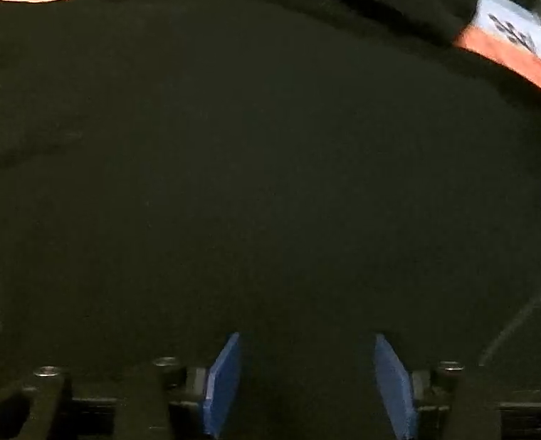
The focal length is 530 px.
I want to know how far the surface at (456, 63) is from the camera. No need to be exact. 37 centimetres
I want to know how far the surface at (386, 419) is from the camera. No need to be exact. 21 centimetres
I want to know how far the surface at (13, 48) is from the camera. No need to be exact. 26 centimetres
